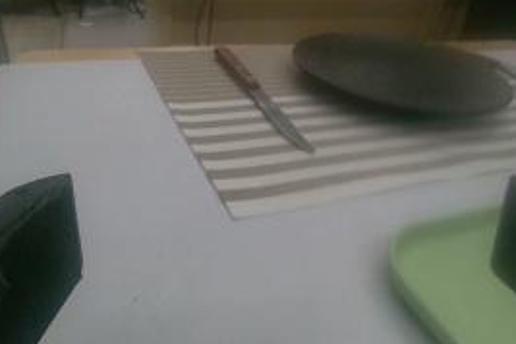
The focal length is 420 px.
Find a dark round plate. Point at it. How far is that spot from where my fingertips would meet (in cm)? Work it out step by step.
Where the fingertips would meet: pixel (278, 189), depth ≈ 11.2 cm
Dark round plate: pixel (402, 72), depth ≈ 44.0 cm
Forward = object depth - fingertip depth = 44.0 - 11.2 = 32.8 cm
Right of the fingertips ≈ 16.0 cm
Down from the fingertips ≈ -11.7 cm
Distance = √(forward² + right² + down²) = √(32.8² + 16.0² + (-11.7)²) = 38.3 cm
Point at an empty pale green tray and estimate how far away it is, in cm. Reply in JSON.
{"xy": [470, 317], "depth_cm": 18.8}
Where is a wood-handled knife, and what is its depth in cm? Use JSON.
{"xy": [263, 97], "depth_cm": 36.7}
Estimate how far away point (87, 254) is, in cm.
20.1
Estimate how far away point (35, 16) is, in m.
2.96
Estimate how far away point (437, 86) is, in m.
0.42
